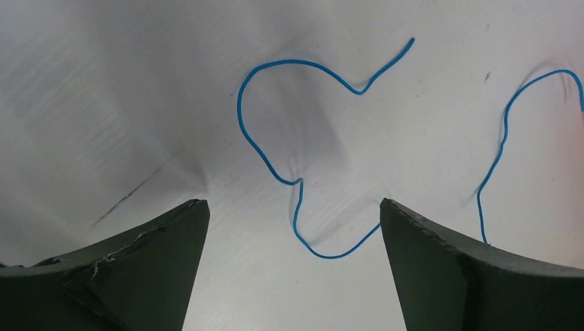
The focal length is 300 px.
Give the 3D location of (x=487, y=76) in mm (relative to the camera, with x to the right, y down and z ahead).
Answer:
(121, -58, 188)

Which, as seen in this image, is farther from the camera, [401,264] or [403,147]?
[403,147]

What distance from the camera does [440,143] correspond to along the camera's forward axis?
0.197 meters

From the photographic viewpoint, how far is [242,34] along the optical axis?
13.4 cm

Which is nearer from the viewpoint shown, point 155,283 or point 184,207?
point 155,283

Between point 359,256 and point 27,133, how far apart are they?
20.0cm

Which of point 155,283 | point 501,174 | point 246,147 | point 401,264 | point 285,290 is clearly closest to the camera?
point 155,283

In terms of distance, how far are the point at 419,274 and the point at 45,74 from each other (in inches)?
6.33

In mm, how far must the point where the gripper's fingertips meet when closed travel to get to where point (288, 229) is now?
42

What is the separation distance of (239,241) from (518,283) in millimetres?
146

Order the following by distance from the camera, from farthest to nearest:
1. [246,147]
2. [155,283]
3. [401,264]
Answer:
[246,147], [401,264], [155,283]

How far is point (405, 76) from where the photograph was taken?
0.168 meters

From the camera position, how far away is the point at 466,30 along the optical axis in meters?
0.169

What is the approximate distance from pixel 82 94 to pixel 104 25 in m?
0.030

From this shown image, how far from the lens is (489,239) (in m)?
0.261

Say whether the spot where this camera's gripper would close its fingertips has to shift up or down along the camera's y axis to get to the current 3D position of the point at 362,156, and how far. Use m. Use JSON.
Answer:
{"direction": "up", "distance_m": 0.026}

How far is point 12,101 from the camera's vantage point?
4.63 inches

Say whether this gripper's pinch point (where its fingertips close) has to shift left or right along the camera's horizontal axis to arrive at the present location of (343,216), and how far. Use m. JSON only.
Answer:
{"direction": "right", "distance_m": 0.032}

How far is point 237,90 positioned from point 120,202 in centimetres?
8.0

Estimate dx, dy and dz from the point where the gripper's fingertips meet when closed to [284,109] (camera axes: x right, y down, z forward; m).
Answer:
(-0.004, -0.049, 0.005)

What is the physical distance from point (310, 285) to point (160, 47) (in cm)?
17.4

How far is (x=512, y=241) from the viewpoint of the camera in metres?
0.275

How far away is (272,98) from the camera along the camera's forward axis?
15.0cm

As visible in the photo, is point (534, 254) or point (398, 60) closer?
point (398, 60)

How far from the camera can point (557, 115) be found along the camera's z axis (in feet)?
0.735

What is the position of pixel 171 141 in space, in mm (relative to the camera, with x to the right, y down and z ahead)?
(-60, -13, 143)

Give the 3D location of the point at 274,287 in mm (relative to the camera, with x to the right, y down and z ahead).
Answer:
(-15, 81, 203)
